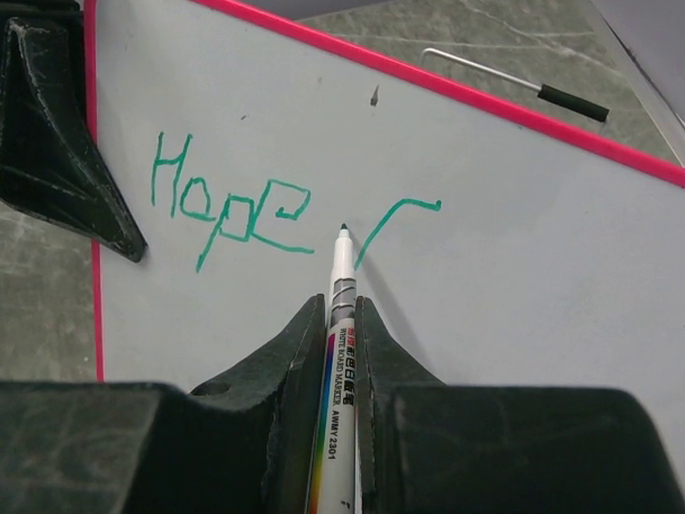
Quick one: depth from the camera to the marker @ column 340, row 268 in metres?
0.166
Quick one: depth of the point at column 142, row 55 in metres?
0.201
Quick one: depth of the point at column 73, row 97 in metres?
0.223
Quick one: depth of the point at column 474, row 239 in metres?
0.178
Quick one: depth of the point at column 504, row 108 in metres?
0.154
